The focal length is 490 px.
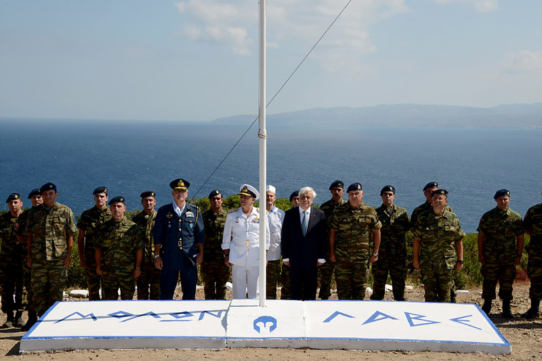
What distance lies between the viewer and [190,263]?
6.98 meters

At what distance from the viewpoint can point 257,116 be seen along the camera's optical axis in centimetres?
533

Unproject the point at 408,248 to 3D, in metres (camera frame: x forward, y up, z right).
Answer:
(10.88, -1.50, 3.03)

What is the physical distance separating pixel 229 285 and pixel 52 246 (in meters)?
3.81

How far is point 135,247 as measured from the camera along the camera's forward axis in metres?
7.07

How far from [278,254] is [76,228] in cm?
298

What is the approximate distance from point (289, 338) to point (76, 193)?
176 feet

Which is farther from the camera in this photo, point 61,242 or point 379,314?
point 61,242

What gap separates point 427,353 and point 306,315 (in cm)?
137

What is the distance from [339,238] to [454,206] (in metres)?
41.5

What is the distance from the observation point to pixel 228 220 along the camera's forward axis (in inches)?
281

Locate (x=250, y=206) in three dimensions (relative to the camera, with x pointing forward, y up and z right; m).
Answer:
(7.11, -0.38, -0.30)

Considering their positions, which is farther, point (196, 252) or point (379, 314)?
point (196, 252)

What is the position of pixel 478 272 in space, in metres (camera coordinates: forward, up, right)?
(10.57, -1.98, 4.46)

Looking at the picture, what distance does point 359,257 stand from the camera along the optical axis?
7031 millimetres

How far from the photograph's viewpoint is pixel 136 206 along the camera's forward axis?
44031 millimetres

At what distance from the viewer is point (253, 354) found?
16.6 ft

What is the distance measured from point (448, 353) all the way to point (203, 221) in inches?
162

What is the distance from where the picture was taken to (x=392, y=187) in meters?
7.99

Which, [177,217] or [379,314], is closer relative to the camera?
[379,314]

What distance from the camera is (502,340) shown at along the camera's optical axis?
5.25 meters
